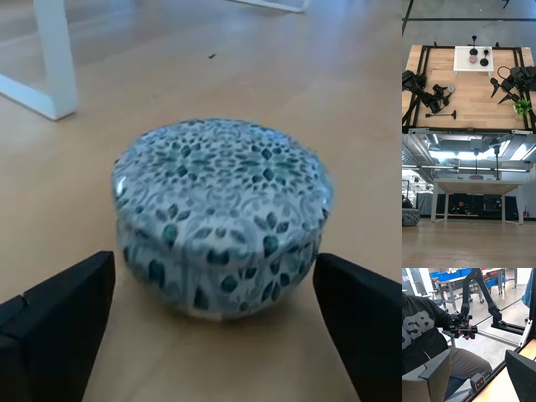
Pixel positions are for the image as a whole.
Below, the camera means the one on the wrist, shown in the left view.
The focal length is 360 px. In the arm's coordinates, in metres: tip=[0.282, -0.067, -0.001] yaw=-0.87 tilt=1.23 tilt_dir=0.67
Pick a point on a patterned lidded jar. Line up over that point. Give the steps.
Patterned lidded jar: pixel (222, 214)
Going straight down, the gripper lands at: (213, 267)
Gap right in the image ≈ -0.002 m
Gap up in the image ≈ -0.007 m (measured parallel to the ground, though from here the point appears above the landing spot)
Image right, in the arm's axes = (cos(yaw), sin(yaw)) = (cos(-0.87), sin(-0.87)) = (0.645, -0.764)
Image up, in the arm's axes = (-sin(yaw), cos(yaw)) = (0.764, 0.645)
Move = gap right · image right + gap up · image up = -0.002 · (0.645, -0.764) + (-0.007) · (0.764, 0.645) = (-0.007, -0.003) m
New position = tip + move = (0.282, -0.067) + (-0.007, -0.003) = (0.275, -0.070) m
Length of the move = √((-0.007)² + (-0.003)²) = 0.008 m
Already lined up (within 0.02 m)? 0.008 < 0.02, so yes
